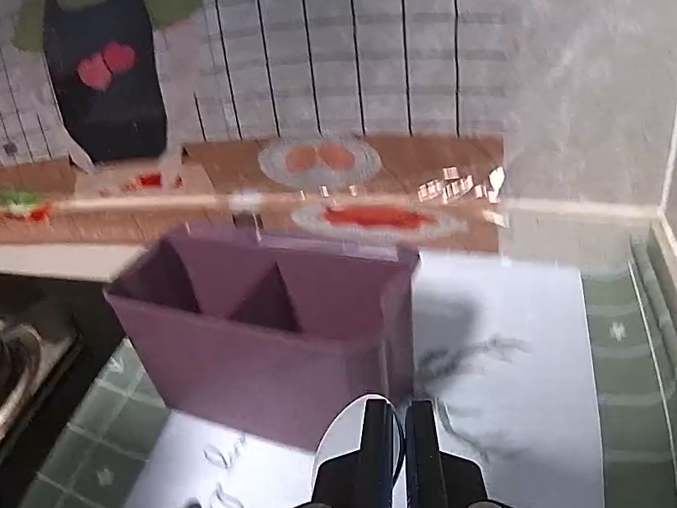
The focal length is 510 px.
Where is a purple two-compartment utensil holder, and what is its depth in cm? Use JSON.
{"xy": [260, 333], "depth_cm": 25.1}
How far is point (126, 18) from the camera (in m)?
0.387
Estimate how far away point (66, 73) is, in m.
0.430
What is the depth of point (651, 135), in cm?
37.3
